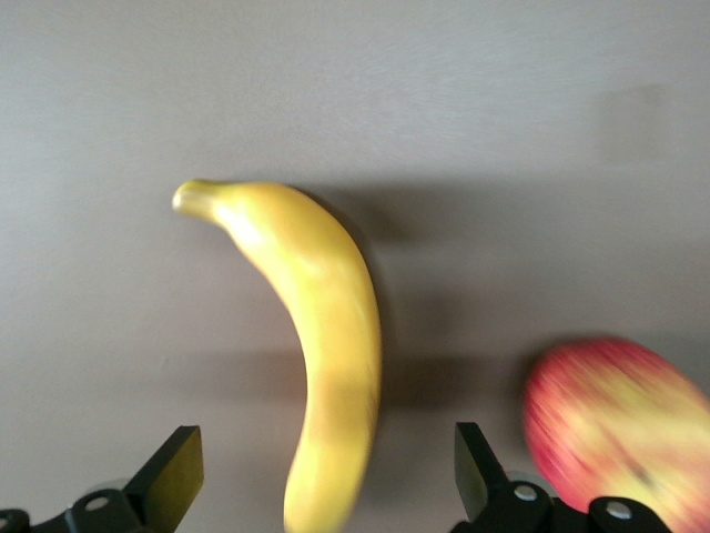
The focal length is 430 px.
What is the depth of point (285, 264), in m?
0.178
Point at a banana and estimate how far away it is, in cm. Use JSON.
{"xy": [290, 238], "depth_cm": 17.8}
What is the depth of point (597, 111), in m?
0.176
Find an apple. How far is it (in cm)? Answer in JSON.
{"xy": [617, 422], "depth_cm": 15.2}
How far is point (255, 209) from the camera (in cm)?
18.3
